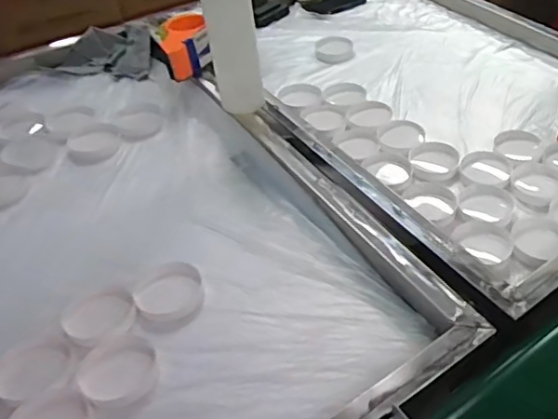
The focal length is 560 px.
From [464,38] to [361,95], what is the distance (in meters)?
0.326

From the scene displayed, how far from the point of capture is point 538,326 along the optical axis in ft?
1.886

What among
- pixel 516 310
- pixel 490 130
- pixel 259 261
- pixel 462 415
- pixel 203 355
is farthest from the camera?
pixel 490 130

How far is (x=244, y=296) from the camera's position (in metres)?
0.708

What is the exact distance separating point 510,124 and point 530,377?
497 millimetres

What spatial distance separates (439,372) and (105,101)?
31.42 inches

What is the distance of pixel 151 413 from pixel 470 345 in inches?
13.13

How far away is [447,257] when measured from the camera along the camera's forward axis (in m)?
0.656

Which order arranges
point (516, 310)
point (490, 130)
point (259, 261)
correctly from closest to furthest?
1. point (516, 310)
2. point (259, 261)
3. point (490, 130)

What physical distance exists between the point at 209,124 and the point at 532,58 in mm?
650

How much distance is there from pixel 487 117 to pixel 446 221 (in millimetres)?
277

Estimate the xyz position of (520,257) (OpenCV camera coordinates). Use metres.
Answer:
(0.311, 0.063, 0.687)

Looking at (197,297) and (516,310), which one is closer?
(516,310)

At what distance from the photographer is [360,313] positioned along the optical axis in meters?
0.672

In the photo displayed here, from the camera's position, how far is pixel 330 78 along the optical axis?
1.085 m

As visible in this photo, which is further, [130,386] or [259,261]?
[259,261]

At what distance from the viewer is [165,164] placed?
92.0 centimetres

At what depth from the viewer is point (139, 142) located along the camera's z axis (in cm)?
99.0

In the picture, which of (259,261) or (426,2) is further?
(426,2)

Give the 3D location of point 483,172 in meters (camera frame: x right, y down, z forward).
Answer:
(0.307, -0.055, 0.809)

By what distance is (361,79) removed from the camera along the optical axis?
106.7cm

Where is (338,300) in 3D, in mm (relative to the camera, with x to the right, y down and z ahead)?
(75, 111, 691)

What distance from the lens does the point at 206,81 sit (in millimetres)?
1072
